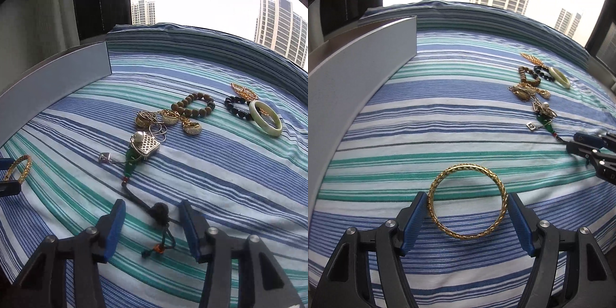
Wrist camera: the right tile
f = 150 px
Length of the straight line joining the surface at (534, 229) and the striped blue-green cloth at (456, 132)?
approx. 12.6 centimeters
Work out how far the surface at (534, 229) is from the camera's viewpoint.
approx. 6.7 centimeters
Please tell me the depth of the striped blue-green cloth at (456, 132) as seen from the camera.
approx. 16.5 centimeters
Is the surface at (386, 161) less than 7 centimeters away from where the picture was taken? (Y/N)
N
